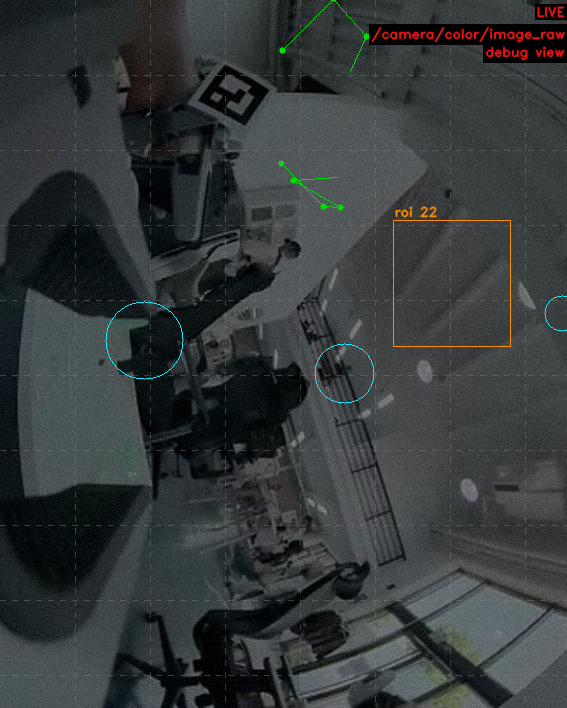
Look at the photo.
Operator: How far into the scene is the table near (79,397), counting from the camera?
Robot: 0.45 m.
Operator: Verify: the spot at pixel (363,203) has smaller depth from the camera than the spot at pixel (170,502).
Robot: No.
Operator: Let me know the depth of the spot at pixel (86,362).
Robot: 0.52 m.
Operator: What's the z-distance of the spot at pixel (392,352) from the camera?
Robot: 6.77 m.
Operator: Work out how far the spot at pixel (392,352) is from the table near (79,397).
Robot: 7.14 m.
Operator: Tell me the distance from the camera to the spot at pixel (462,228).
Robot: 4.94 m.
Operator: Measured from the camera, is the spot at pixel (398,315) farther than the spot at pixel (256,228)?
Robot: Yes.
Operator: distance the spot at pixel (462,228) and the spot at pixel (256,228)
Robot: 4.74 m.
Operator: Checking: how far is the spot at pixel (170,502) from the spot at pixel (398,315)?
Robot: 7.00 m.
